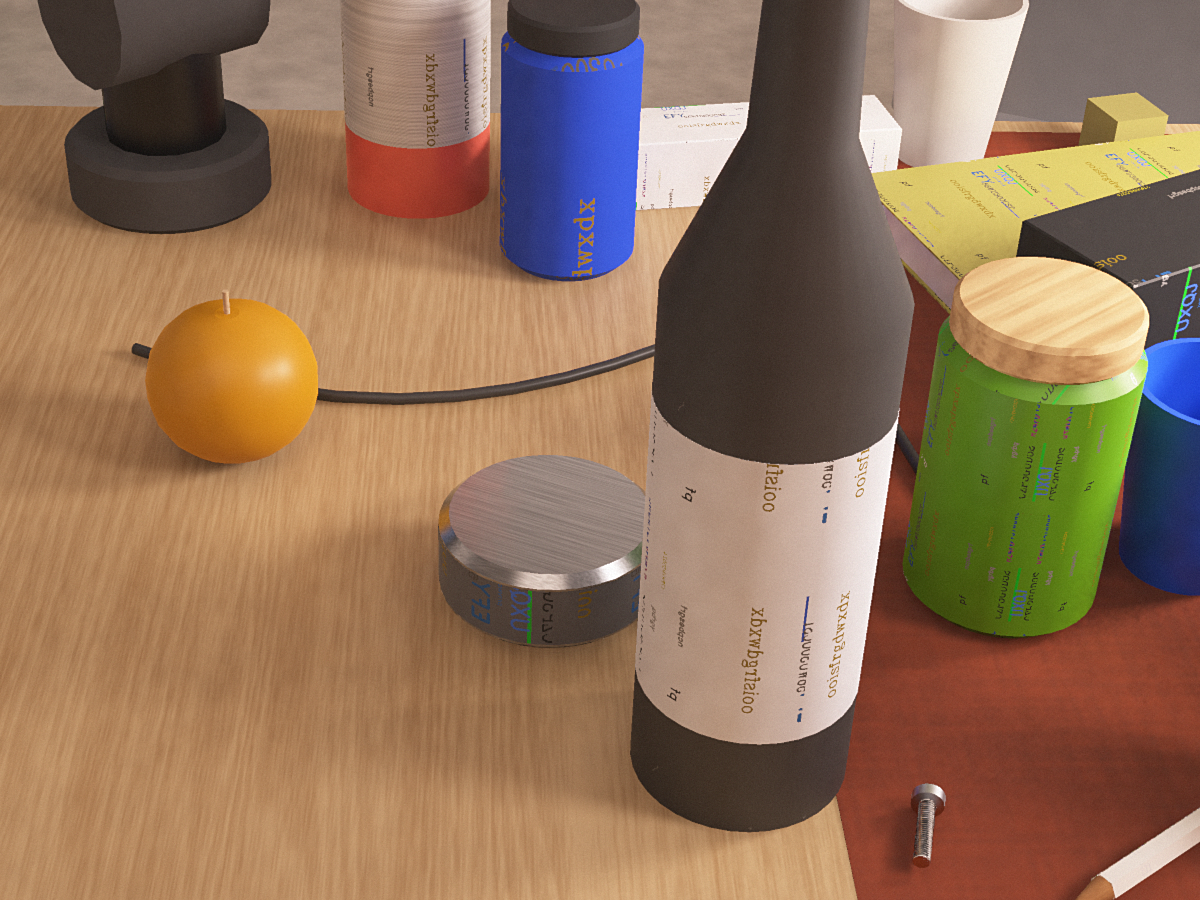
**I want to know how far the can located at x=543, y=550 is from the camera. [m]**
0.711 m.

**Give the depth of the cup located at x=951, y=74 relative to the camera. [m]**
1.026 m.

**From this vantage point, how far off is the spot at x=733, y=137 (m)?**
1.004 m.

